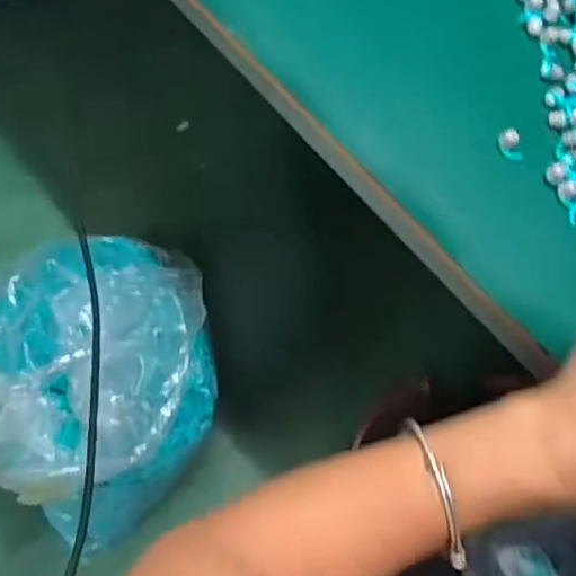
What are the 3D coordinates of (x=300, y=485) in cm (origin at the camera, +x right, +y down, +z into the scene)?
(0.6, 9.6, 32.9)

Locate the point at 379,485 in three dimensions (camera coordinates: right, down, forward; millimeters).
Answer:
(45, 95, 325)

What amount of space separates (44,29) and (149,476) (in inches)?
37.03

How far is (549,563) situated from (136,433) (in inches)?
17.75

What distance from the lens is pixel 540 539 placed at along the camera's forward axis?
52.9 cm

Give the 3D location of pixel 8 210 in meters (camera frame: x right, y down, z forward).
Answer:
(-0.507, -0.146, 1.163)

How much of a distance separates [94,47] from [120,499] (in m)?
0.899

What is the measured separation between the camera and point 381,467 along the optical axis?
329mm

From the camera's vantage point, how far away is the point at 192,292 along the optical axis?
89.9 centimetres

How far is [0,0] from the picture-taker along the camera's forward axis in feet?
4.176

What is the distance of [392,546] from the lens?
0.318m

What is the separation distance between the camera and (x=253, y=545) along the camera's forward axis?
31.2 centimetres

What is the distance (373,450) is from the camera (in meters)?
0.335

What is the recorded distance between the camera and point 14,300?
779 mm

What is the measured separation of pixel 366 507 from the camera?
0.321 m

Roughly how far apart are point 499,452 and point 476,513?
0.031m
